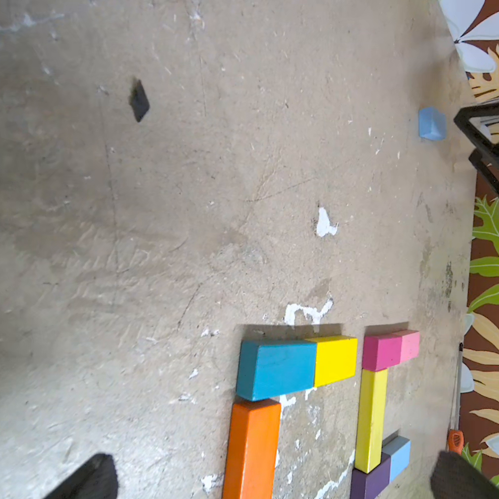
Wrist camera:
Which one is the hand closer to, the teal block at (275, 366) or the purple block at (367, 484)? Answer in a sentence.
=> Among the teal block at (275, 366) and the purple block at (367, 484), the end effector's fingertips are closer to the teal block.
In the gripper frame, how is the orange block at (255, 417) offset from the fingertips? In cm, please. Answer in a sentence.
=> Move the gripper 1.4 centimeters left, 5.8 centimeters down and 7.3 centimeters forward.
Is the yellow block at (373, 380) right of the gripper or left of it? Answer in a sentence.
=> To center on the yellow block at (373, 380), the arm must translate right.
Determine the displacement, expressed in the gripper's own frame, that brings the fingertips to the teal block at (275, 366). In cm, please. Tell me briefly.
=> Shift 0.3 centimeters left, 4.0 centimeters down and 9.3 centimeters forward.
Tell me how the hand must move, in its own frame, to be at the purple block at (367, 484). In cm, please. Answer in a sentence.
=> The gripper should go 8.1 centimeters right, 20.5 centimeters down and 13.4 centimeters forward.
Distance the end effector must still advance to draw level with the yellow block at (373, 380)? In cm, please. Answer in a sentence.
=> The forward offset of the yellow block at (373, 380) from the gripper's fingertips along the gripper's axis is 17.8 centimeters.
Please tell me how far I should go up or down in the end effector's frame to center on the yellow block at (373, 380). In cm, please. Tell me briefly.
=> You'd move 12.6 centimeters down.
